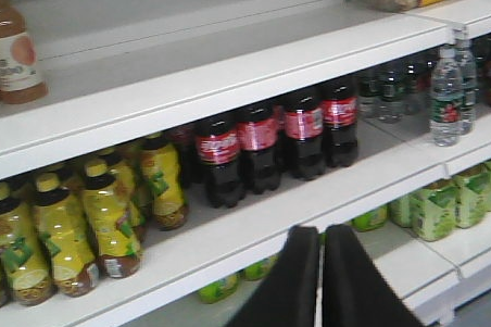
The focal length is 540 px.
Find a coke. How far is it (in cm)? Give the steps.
Position in the image: (340, 147)
Opposite edges: (324, 121), (355, 120)
Size in the image = sqrt((355 - 324)^2 + (121 - 120)^2) = 31 px
Physical size ≈ 6.7 cm
Distance from the camera = focal length * physical size / size in the image = 540 * 6.7 / 31 = 116.7 cm
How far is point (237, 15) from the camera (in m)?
1.135
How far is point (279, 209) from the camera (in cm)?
102.9
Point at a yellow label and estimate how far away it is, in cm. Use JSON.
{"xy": [106, 210], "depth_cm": 83.0}
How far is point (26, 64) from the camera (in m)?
0.819
